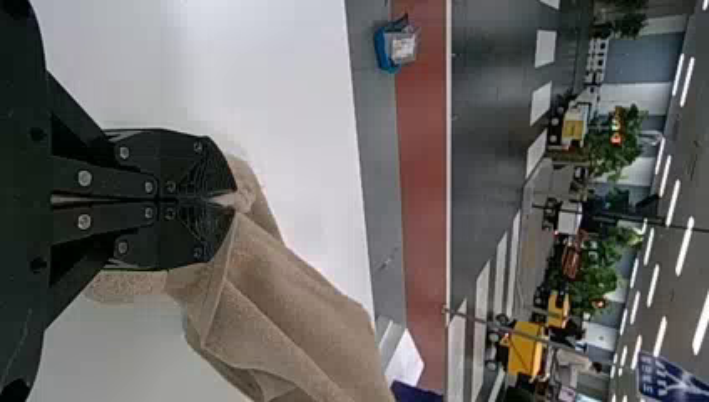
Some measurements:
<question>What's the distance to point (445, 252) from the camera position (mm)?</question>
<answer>3426 mm</answer>
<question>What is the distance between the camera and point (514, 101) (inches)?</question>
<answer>191.8 in</answer>
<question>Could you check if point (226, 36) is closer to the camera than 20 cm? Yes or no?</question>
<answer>No</answer>
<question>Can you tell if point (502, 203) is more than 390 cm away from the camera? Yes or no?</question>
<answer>Yes</answer>
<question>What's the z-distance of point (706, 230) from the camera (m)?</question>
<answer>5.725 m</answer>
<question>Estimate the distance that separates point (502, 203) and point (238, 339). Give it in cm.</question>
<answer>531.2 cm</answer>
